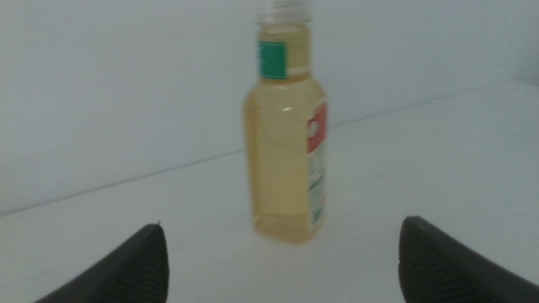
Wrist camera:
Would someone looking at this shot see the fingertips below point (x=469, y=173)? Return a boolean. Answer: True.
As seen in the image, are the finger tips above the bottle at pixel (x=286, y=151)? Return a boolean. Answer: False.
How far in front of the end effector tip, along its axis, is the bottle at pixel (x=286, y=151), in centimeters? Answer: ~16.9 cm.
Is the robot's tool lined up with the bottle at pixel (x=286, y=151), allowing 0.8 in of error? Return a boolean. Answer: False
